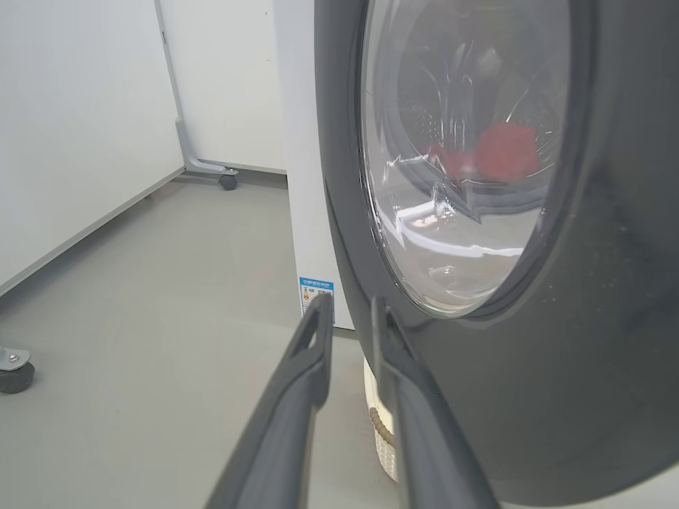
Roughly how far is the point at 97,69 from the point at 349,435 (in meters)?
0.96

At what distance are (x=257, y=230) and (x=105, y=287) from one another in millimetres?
382

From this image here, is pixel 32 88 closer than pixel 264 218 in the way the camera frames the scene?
Yes

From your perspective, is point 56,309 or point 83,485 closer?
point 83,485

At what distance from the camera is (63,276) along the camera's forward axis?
85.0cm

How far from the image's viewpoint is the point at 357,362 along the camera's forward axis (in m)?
0.62

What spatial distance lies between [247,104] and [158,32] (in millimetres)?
300

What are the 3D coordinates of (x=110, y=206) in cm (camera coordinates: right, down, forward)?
(-61.4, -12.7, 95.0)

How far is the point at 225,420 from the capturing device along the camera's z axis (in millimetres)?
540

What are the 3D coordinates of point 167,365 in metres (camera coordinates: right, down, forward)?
(-0.305, 0.198, 0.630)

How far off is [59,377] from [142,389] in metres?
0.16

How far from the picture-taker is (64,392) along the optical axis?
586mm

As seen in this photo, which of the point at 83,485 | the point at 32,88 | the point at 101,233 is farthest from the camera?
the point at 101,233

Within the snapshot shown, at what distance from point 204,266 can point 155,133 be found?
0.46m

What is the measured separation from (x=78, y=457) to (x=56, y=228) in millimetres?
543

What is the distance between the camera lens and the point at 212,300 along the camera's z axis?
0.77m

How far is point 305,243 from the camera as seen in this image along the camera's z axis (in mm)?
574

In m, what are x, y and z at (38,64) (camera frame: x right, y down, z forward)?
(-0.605, -0.382, 0.686)

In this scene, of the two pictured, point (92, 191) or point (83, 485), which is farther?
point (92, 191)

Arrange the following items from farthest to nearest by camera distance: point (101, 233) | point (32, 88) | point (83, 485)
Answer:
point (101, 233)
point (32, 88)
point (83, 485)

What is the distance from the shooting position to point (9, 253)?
2.324 ft

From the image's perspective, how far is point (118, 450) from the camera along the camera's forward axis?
19.89 inches

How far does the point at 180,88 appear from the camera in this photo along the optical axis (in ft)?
3.38
